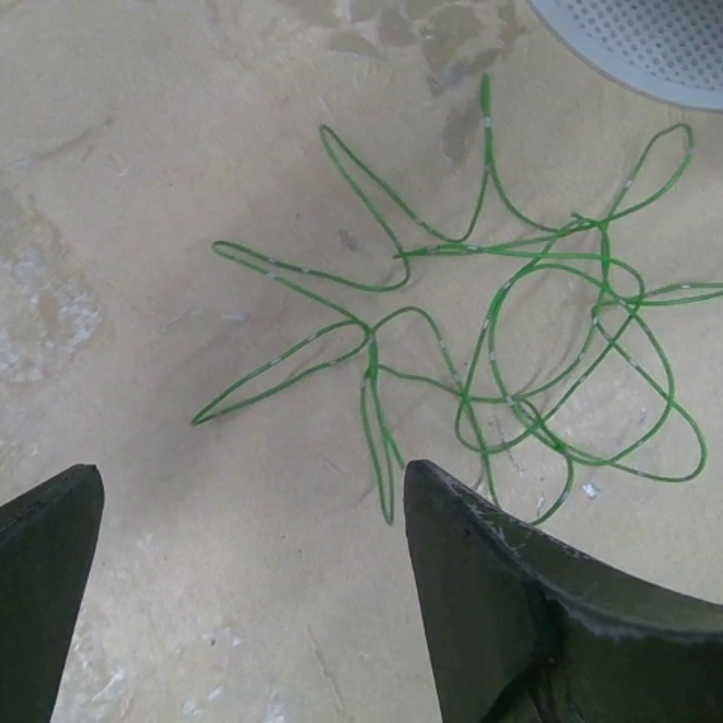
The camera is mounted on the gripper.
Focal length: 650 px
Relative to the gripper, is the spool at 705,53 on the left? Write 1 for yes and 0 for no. 0
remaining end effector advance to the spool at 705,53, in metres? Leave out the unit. 0.189
